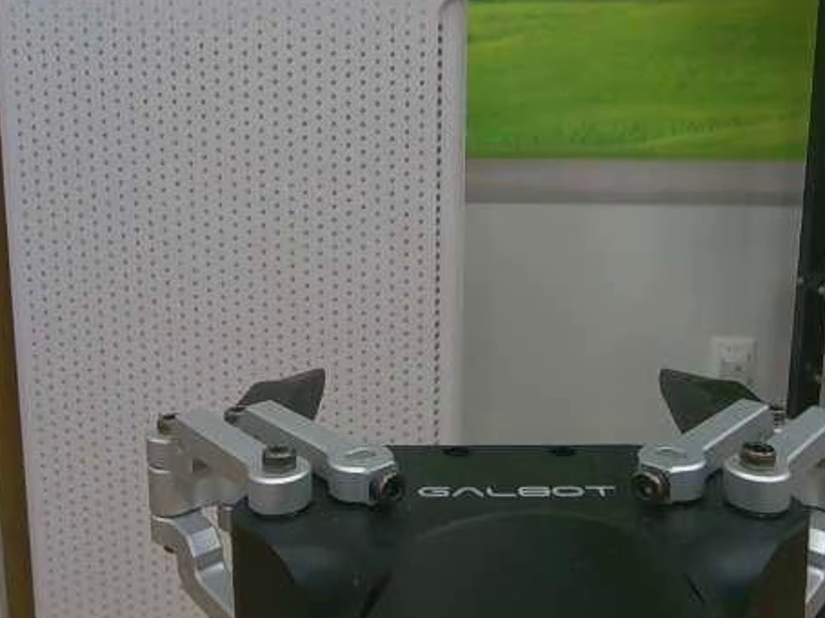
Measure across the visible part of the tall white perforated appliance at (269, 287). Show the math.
Physical span ≈ 55.8 cm
Edge pixels: (13, 287), (460, 287)
Span in pixels = 460 - 13 = 447 px
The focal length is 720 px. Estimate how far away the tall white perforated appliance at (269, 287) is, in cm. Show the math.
Depth = focal length * physical span / span in pixels = 720 * 55.8 / 447 = 89.9 cm
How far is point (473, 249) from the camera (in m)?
1.391
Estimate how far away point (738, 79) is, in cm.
132.6
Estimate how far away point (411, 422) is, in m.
0.886
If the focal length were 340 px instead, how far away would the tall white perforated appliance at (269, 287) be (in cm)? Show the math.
Depth = focal length * physical span / span in pixels = 340 * 55.8 / 447 = 42.4 cm
